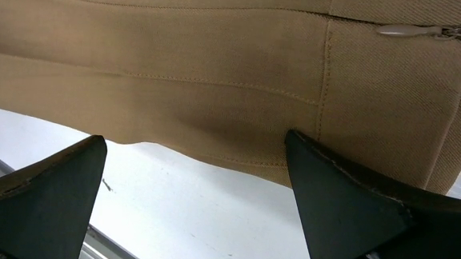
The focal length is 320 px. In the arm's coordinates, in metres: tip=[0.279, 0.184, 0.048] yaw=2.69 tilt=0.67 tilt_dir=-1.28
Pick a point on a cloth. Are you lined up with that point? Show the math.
Cloth: at (202, 31)
Where the gripper would land, going straight down: (211, 126)
Error right in the picture ≈ -0.003 m
Error up in the picture ≈ 0.048 m
Picture right, in the arm's axes = (cos(yaw), sin(yaw)) = (cos(2.69), sin(2.69)) = (-0.900, 0.436)
Picture up, in the arm's axes = (-sin(yaw), cos(yaw)) = (-0.436, -0.900)
Move = error right × picture right + error up × picture up = -0.003 × (-0.900, 0.436) + 0.048 × (-0.436, -0.900) = (-0.018, -0.045) m
Target = tip + move = (0.279, 0.184) + (-0.018, -0.045) = (0.261, 0.139) m
Length of the move = √((-0.018)² + (-0.045)²) = 0.048 m
Lined up (within 0.02 m)? 0.048 ≥ 0.02, so no
